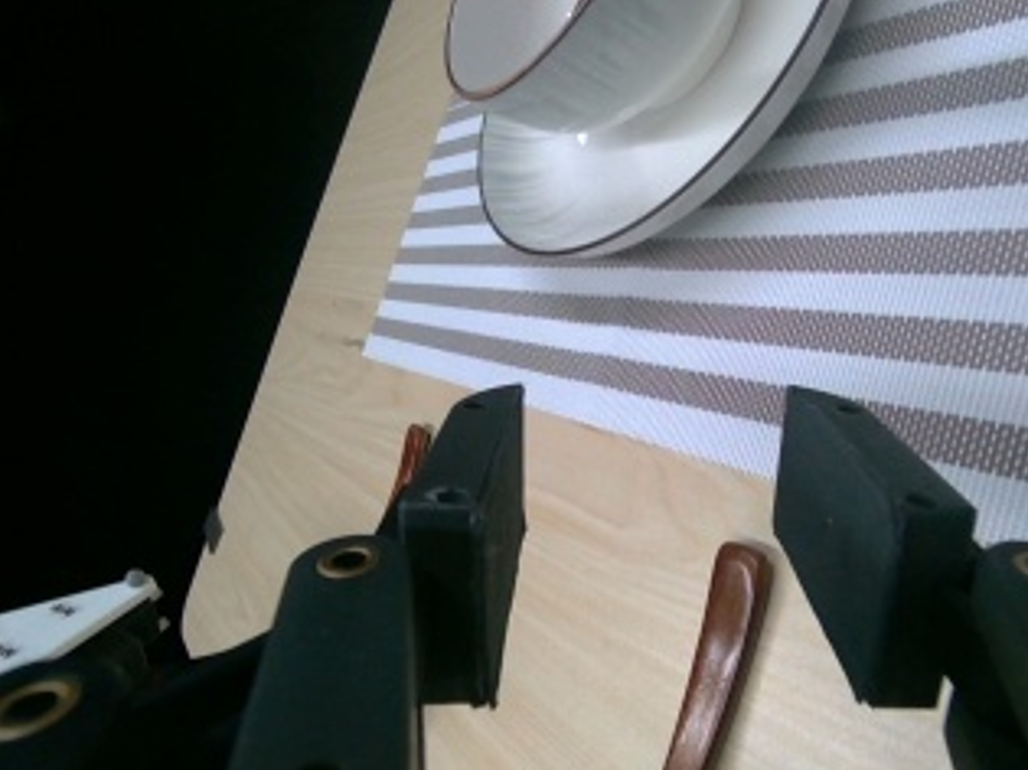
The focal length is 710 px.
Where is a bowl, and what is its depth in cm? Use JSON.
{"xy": [566, 63], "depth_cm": 20.2}
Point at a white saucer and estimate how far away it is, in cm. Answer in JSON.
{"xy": [585, 190], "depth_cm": 27.4}
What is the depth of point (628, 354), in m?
0.25
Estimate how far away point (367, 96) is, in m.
0.57
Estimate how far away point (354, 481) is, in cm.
39.4
